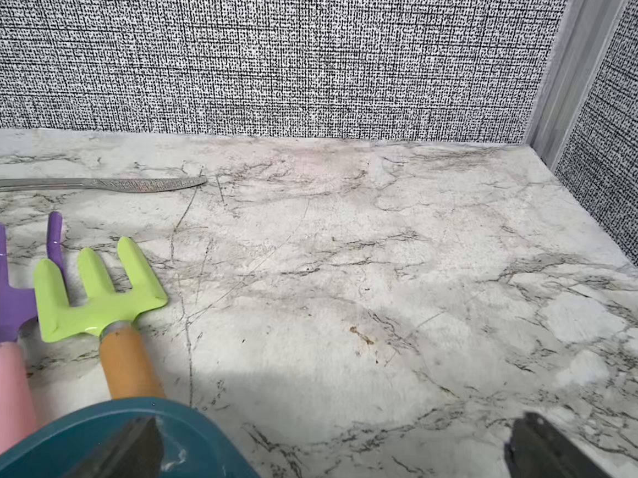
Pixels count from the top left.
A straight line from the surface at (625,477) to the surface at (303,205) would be 28 cm long.
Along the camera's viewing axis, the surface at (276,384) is 22 cm out.
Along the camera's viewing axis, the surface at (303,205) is 35 cm out.
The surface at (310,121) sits 47 cm from the camera.
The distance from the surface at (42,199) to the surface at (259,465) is 32 cm.
